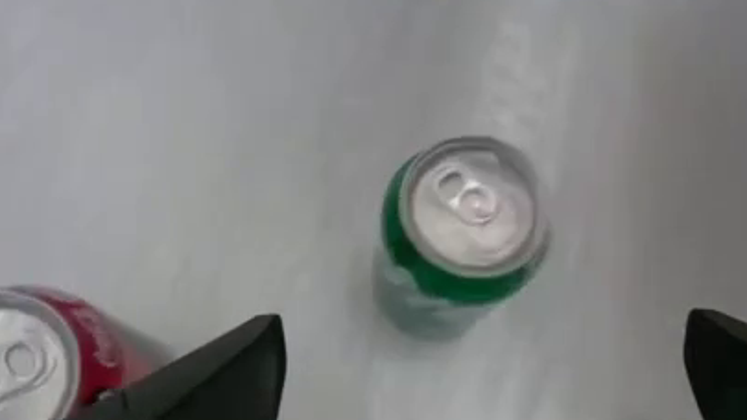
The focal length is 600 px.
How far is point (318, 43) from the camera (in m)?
0.373
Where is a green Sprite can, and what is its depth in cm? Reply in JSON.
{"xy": [465, 233], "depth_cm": 21.3}
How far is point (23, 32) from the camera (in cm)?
34.8
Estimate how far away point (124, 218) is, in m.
0.324
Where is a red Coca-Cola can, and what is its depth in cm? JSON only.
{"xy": [15, 356], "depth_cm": 17.9}
